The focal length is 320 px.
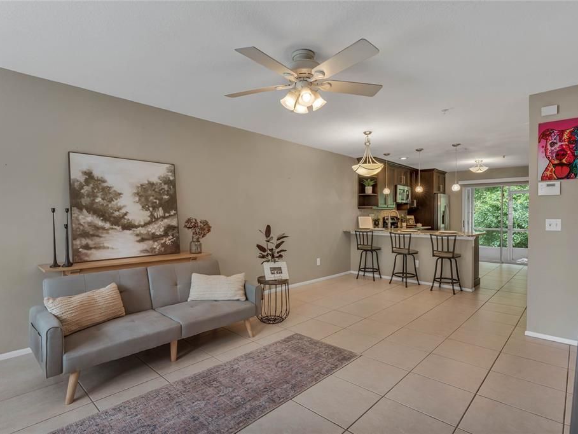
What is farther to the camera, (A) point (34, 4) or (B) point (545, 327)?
(B) point (545, 327)

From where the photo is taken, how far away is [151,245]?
12.1 ft

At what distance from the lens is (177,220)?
395 cm

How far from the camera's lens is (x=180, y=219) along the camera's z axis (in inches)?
158

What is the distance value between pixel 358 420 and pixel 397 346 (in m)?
1.27

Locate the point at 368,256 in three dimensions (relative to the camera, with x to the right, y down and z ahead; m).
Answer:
(1.69, 0.83, 6.71)

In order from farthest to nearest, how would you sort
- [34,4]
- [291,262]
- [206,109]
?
[291,262]
[206,109]
[34,4]

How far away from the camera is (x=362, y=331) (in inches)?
140

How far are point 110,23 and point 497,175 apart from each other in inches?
368

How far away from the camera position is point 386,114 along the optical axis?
13.2 feet

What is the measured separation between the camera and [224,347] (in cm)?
317

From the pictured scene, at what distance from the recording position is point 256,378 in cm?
256

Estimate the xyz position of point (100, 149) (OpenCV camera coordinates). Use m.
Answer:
(-2.00, -0.71, 3.37)

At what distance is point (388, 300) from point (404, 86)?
10.0ft

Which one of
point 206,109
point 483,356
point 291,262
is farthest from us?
point 291,262

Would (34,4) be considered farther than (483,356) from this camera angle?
No

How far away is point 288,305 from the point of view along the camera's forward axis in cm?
443

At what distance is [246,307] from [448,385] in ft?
6.33

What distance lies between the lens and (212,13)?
2048 mm

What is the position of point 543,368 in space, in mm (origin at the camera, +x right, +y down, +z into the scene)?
(2185, 1299, 2685)

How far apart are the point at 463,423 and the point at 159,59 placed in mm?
3475

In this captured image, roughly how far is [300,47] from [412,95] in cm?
156

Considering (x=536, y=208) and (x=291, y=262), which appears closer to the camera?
(x=536, y=208)
